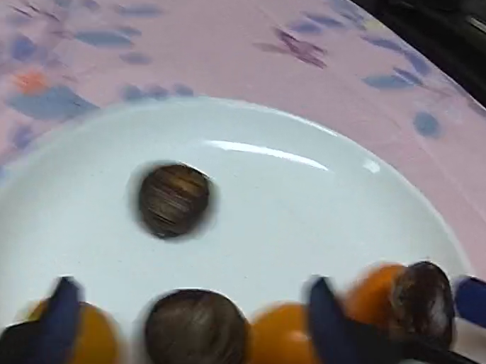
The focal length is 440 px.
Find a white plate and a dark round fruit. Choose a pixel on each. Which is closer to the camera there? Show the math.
White plate: pixel (302, 205), depth ≈ 25.9 cm
Dark round fruit: pixel (196, 336), depth ≈ 13.8 cm
Compare the depths: 13.8 < 25.9
Closer: dark round fruit
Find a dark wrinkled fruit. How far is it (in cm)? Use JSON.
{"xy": [420, 292], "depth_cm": 13.2}
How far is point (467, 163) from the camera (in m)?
0.309
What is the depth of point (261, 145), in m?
0.280
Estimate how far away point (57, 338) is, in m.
0.097
